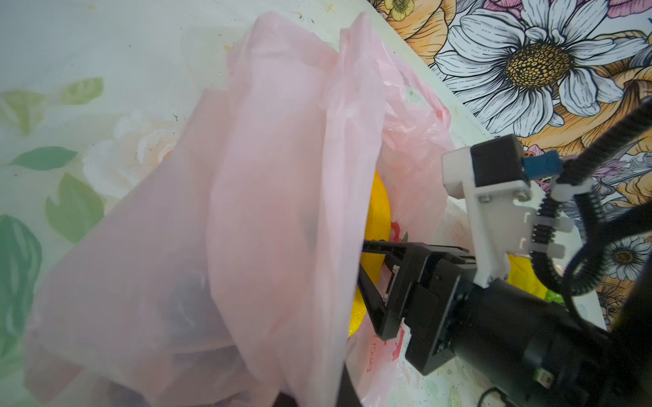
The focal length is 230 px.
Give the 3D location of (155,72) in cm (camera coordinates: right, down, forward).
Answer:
(-14.1, -10.0, 19.8)

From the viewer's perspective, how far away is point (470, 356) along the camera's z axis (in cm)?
14.0

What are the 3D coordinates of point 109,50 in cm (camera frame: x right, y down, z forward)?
(-16.9, -11.0, 18.5)

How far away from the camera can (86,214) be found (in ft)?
0.486

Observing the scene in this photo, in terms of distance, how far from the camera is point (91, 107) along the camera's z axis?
16.7cm

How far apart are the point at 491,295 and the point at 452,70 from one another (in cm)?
50.5

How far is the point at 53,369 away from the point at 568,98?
0.785 meters

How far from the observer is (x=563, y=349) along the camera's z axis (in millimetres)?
113

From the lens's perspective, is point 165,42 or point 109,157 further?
point 165,42

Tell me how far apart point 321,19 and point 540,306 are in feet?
1.309

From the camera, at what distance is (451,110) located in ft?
1.600

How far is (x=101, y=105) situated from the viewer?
0.171 meters

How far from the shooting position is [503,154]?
0.149m

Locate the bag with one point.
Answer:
(275,176)

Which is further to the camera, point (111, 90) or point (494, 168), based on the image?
point (111, 90)

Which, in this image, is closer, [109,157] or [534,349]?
[534,349]

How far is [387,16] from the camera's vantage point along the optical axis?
45.9 cm

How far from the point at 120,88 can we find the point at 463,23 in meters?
0.544
